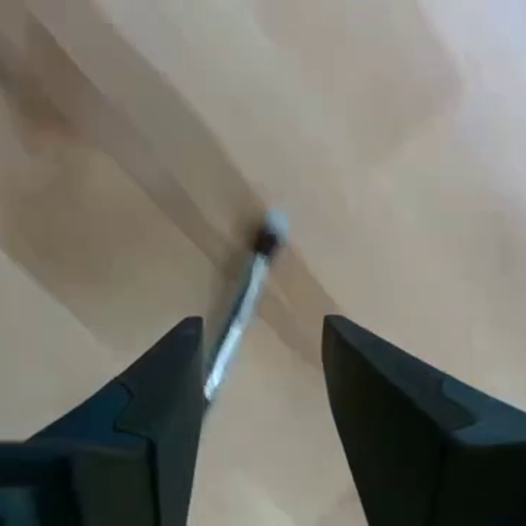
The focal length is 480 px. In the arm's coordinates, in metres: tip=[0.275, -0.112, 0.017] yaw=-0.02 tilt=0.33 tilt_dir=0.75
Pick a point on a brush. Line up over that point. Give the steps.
Brush: pixel (241, 298)
Where the gripper would land: (236, 308)
Gap right in the picture ≈ 0.002 m
Gap up in the picture ≈ 0.002 m
Picture right, in the arm's axes = (cos(yaw), sin(yaw)) = (cos(-0.02), sin(-0.02)) = (1.000, -0.020)
Picture up, in the arm's axes = (-sin(yaw), cos(yaw)) = (0.020, 1.000)
Move = gap right × picture right + gap up × picture up = 0.002 × (1.000, -0.020) + 0.002 × (0.020, 1.000) = (0.002, 0.002) m
Goal = tip + move = (0.275, -0.112) + (0.002, 0.002) = (0.277, -0.110) m
Distance to move = √(0.002² + 0.002²) = 0.003 m
Lined up already (within 0.02 m)? 0.003 < 0.02, so yes
